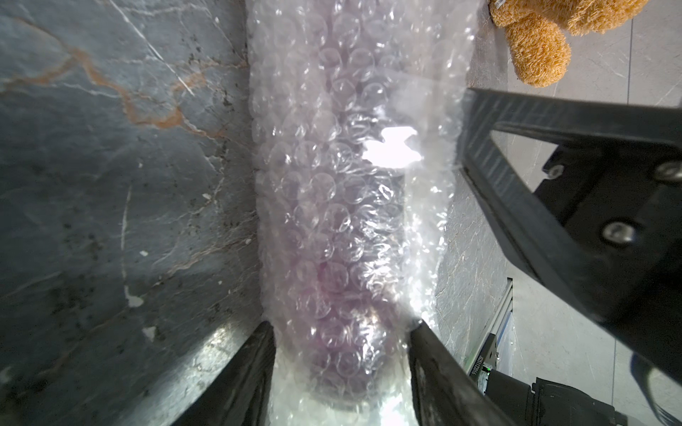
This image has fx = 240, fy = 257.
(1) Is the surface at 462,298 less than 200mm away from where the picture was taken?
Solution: nope
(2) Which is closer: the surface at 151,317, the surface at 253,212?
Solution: Looking at the surface at 151,317 and the surface at 253,212, the camera sits closer to the surface at 151,317.
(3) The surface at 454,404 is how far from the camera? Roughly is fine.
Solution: The surface at 454,404 appears at a camera distance of 65mm.
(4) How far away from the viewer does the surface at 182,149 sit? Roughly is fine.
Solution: The surface at 182,149 has a depth from the camera of 90mm.
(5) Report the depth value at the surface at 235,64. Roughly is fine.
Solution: From the viewpoint of this photo, the surface at 235,64 is 103mm away.
